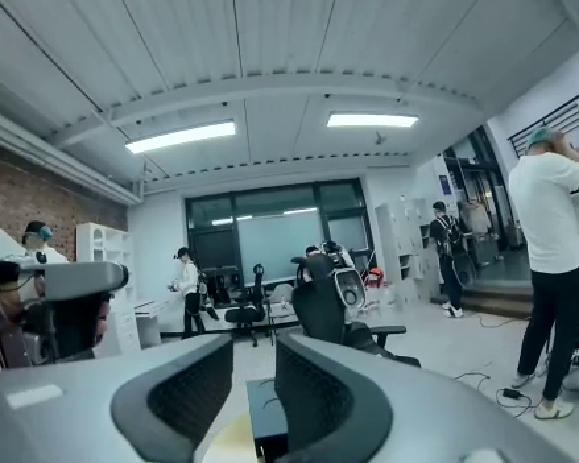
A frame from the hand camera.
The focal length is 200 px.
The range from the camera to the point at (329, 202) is 13ft.
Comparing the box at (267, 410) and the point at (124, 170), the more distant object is the point at (124, 170).
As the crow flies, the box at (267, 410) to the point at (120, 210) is 13ft.
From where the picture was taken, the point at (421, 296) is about 10ft away.
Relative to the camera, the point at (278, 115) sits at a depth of 7ft.
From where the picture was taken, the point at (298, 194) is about 13ft away.
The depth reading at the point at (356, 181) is 13ft.
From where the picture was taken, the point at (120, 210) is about 9ft away.
